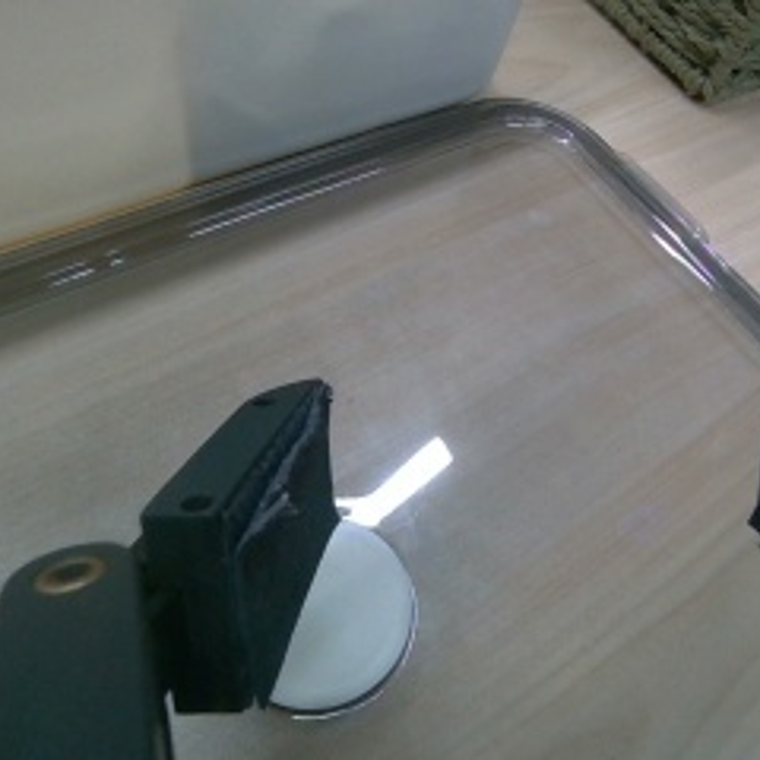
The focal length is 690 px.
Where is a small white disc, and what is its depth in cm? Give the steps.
Position in the image: (340, 625)
Endpoints: (322, 717), (387, 545)
Size in pixels = √((387 − 322)² + (717 − 545)²) = 184 px
Actual size ≈ 3.3 cm
Distance = focal length × actual size / size in pixels = 690 × 3.3 / 184 = 12.4 cm
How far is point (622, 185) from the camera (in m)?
0.216
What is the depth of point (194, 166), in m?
0.166
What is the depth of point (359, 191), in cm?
18.9
